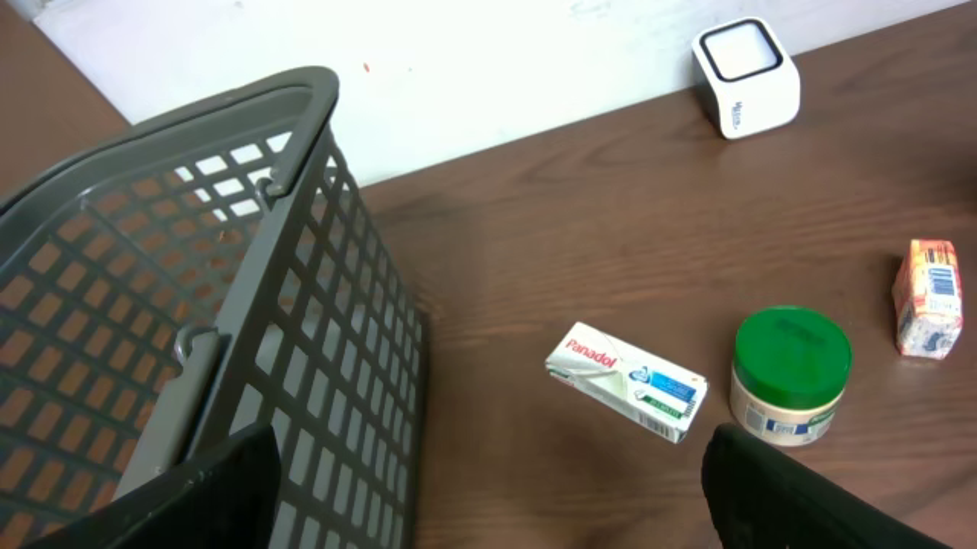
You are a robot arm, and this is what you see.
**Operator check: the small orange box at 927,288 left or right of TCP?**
right

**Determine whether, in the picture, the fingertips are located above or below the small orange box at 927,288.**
below

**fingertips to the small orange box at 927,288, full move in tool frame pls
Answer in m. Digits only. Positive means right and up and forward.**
[0.304, -0.087, 0.233]

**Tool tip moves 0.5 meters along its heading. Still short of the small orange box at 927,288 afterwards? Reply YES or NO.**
NO

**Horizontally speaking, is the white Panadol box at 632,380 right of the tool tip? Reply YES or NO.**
YES

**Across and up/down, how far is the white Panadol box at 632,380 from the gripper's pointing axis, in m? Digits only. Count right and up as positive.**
[0.110, -0.173]

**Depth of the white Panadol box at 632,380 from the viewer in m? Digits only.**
0.388

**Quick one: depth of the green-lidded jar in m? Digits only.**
0.306

